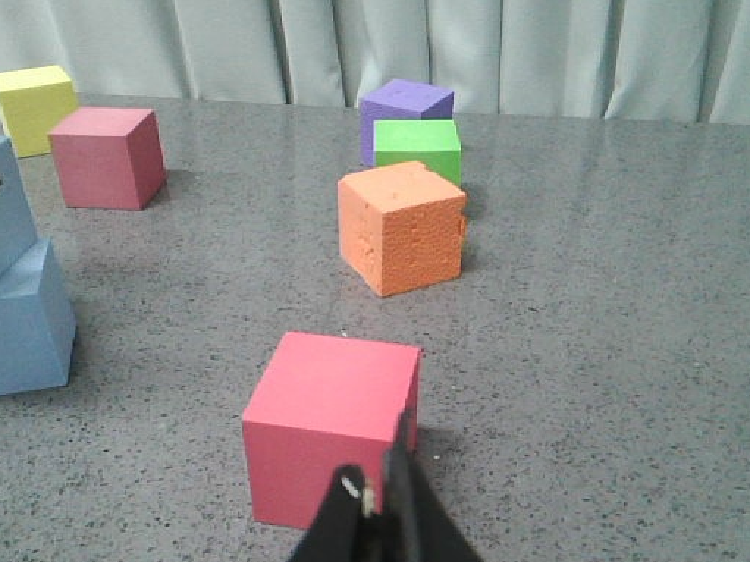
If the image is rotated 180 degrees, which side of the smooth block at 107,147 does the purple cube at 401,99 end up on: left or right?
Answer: left
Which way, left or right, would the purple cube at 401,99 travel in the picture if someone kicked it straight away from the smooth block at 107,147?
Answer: right
